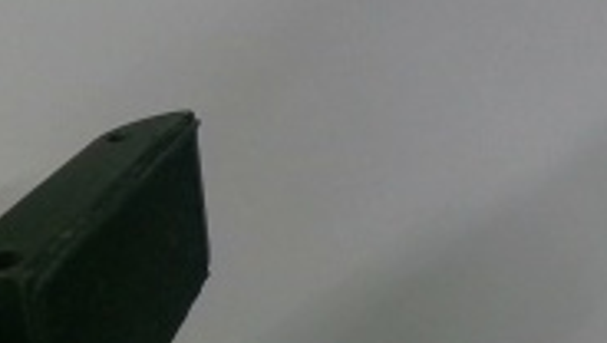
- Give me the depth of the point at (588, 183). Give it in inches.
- roughly 5.6 inches
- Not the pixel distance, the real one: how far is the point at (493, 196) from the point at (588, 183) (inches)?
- roughly 0.8 inches
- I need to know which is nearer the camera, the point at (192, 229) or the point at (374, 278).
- the point at (192, 229)
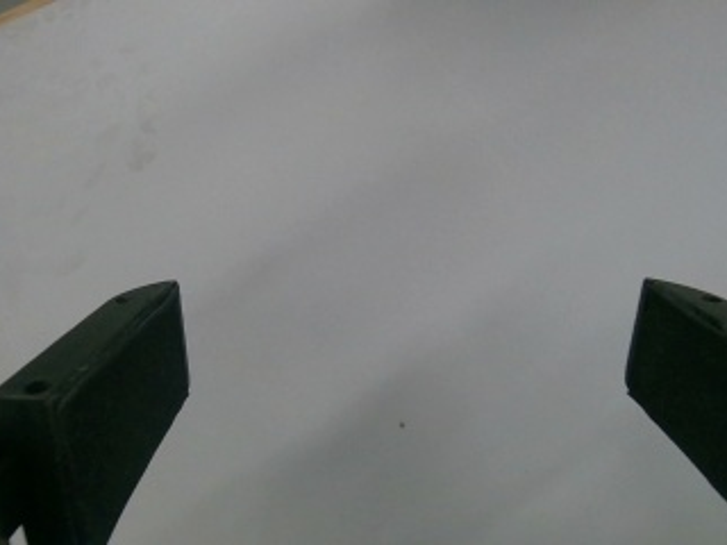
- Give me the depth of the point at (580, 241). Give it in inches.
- roughly 6.5 inches
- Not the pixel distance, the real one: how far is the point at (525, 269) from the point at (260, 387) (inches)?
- roughly 3.7 inches
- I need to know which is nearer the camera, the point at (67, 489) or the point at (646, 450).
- the point at (67, 489)
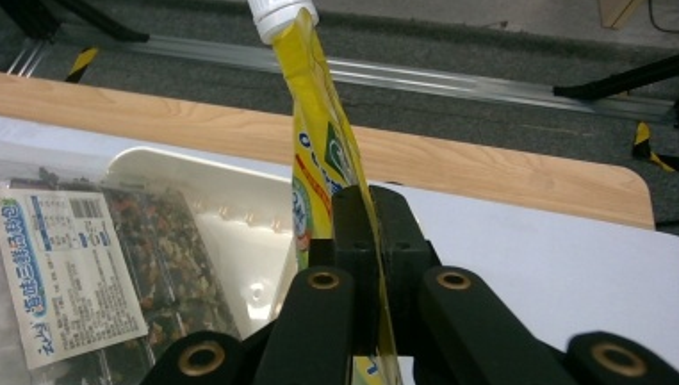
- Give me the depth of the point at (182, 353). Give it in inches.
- roughly 2.2 inches
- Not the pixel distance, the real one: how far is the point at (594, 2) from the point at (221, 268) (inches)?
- roughly 60.1 inches
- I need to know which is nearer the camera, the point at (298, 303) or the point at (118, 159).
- the point at (298, 303)
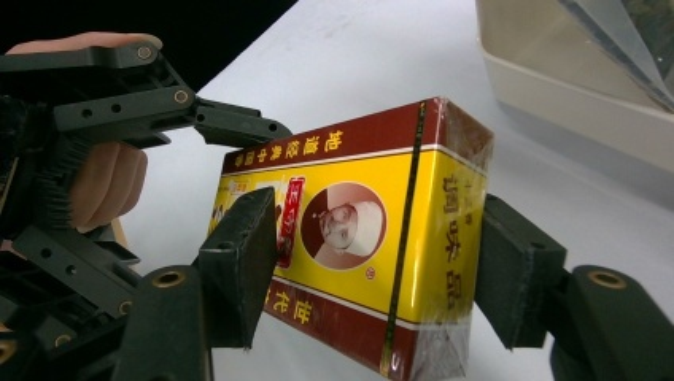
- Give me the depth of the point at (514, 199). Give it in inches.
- roughly 8.3 inches
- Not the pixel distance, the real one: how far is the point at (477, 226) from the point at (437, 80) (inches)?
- roughly 9.4 inches
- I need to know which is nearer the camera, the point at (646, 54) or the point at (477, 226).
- the point at (477, 226)
